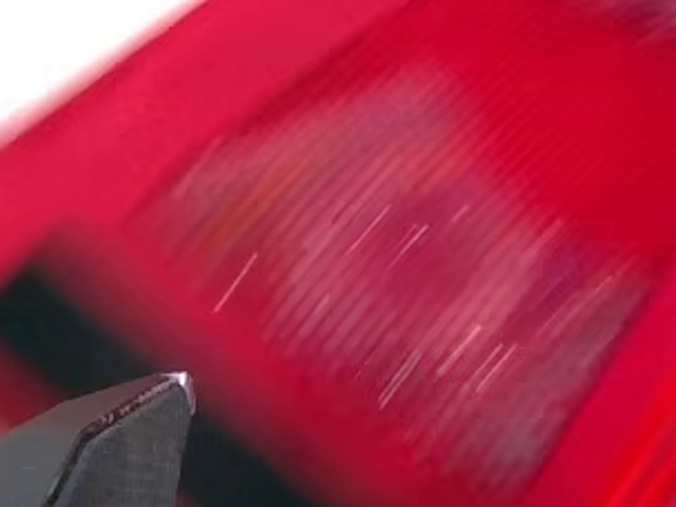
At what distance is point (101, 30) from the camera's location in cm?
21.3

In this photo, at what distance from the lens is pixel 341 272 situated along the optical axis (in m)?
0.170

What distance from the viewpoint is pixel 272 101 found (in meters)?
0.200

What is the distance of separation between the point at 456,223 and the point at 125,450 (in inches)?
4.33

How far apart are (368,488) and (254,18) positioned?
12.3cm

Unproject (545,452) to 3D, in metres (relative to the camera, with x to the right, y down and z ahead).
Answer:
(0.037, 0.035, 0.150)

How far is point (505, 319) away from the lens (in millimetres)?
166

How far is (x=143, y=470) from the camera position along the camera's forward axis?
0.288ft

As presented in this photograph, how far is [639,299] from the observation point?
172 mm

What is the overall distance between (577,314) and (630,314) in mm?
11

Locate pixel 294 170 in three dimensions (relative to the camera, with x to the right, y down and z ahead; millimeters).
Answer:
(-8, -17, 187)

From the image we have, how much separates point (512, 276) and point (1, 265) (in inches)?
3.77

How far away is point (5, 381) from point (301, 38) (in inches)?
4.22

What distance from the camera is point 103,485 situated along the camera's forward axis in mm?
77

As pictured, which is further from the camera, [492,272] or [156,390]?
[492,272]

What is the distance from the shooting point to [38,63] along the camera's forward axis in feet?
0.666

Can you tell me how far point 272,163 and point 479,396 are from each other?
67 millimetres

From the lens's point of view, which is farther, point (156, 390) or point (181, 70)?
point (181, 70)

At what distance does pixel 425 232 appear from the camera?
0.586 ft

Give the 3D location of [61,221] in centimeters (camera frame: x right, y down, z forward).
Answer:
(-5.2, -0.6, 17.2)

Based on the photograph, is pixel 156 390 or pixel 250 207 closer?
pixel 156 390
